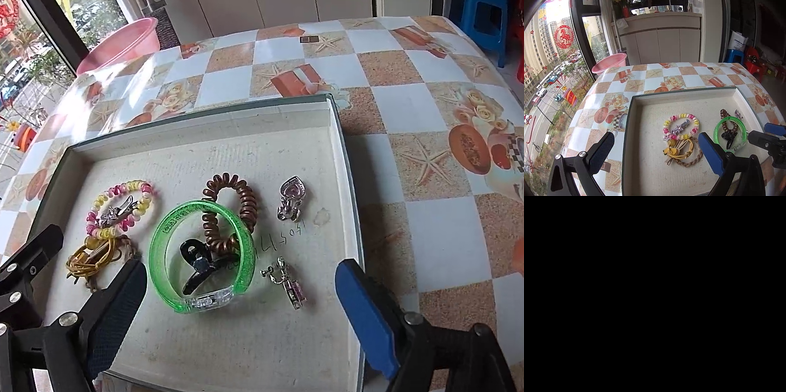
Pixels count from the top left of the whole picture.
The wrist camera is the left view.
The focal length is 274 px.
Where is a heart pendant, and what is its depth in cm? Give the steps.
Location: (291, 198)
Opposite edges: (289, 219), (294, 175)
Size in the image = sqrt((294 - 289)^2 + (219 - 175)^2) = 44 px
Physical size ≈ 3.3 cm
Depth = focal length * physical size / size in the image = 274 * 3.3 / 44 = 20.5 cm
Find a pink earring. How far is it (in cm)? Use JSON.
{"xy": [291, 283], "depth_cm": 15.0}
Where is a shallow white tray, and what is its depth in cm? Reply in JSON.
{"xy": [350, 198], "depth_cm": 15.6}
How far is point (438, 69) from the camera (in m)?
0.223
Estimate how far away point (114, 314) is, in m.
0.081
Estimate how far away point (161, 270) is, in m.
0.178
